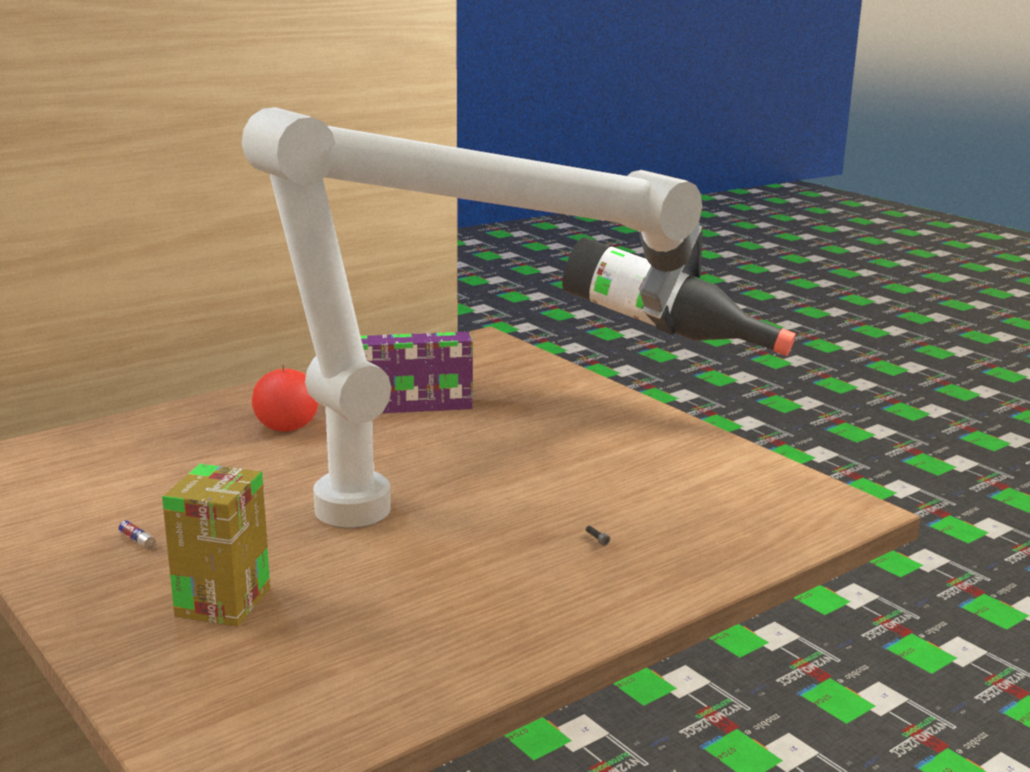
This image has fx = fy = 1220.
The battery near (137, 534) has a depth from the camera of 4 feet.
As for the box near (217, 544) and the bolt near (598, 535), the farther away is the bolt.
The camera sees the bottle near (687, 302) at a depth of 5 feet.
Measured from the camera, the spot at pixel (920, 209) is 19 feet away.
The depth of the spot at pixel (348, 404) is 4 feet.
